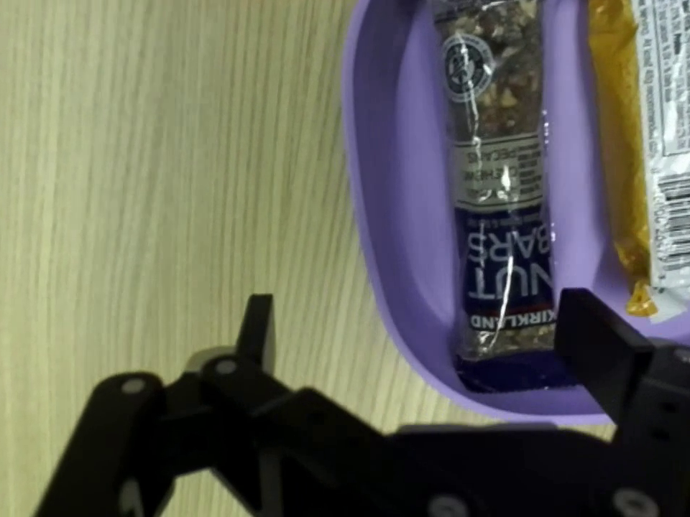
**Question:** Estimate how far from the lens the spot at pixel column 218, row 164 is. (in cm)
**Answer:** 20.4cm.

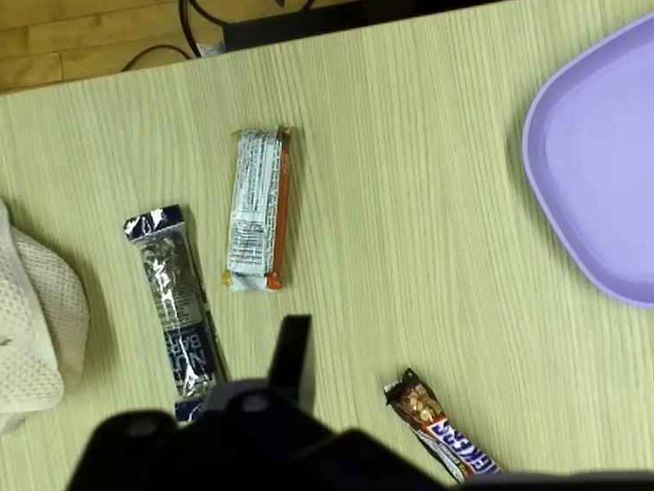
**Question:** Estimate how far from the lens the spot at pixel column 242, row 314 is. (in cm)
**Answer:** 50.5cm.

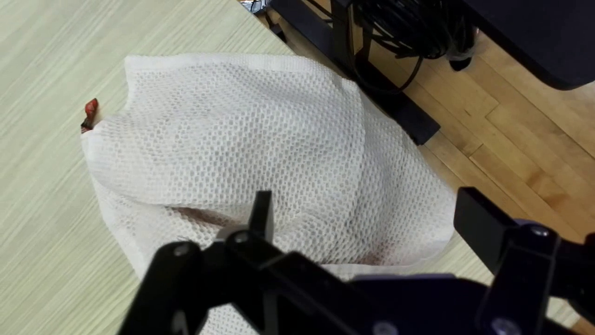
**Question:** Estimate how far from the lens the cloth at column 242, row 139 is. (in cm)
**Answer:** 27.2cm.

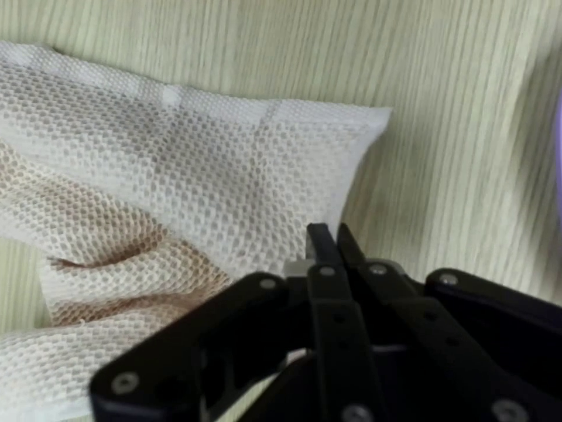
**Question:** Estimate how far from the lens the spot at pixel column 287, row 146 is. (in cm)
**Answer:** 22.2cm.

